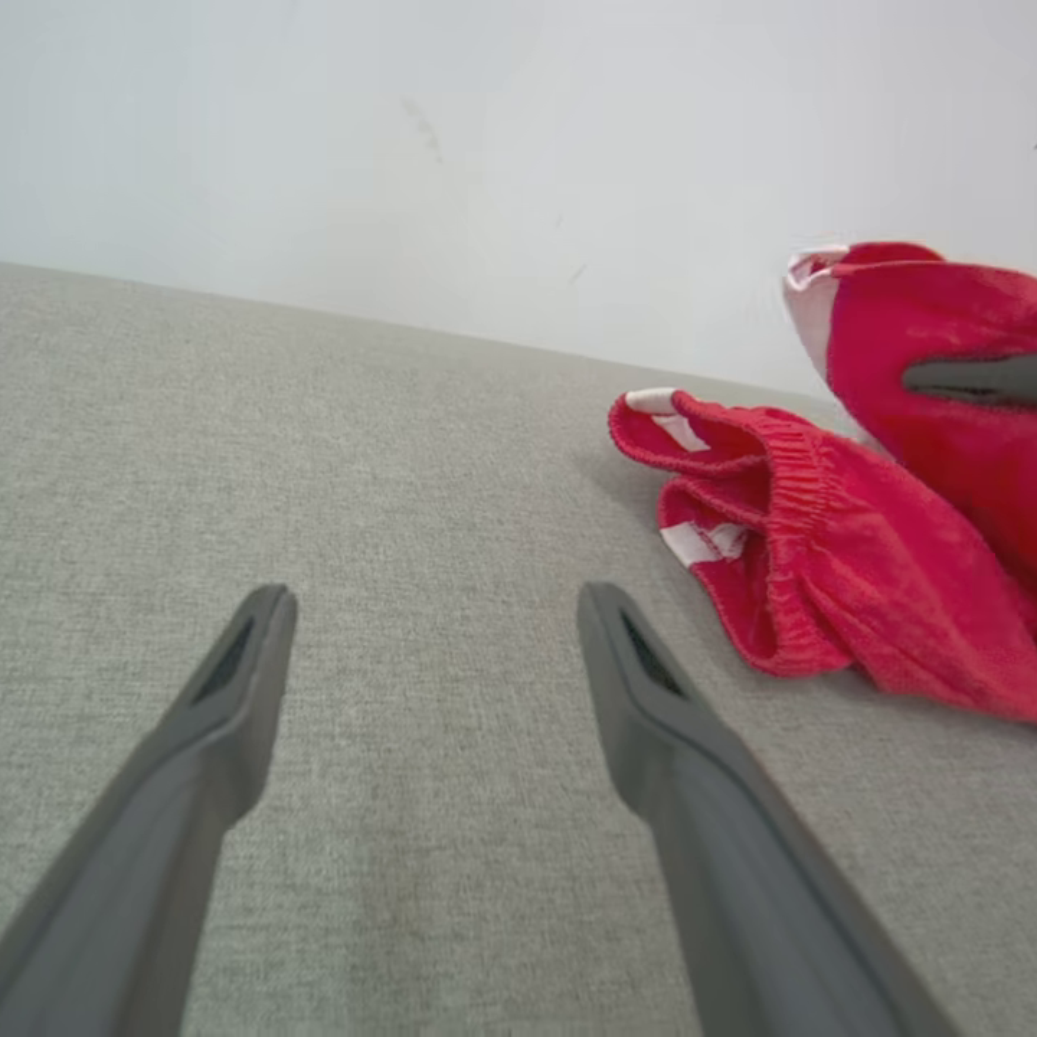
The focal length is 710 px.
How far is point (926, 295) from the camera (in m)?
0.196
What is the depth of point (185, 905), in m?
0.064
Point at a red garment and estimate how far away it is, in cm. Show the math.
Position in the image: (844, 566)
Opposite edges: (824, 670), (910, 475)
Size in the image = sqrt((910 - 824)**2 + (670 - 475)**2) = 213 px
Physical size ~ 6.3 cm
Depth = focal length * physical size / size in the image = 710 * 6.3 / 213 = 21.0 cm
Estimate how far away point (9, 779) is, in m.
0.146
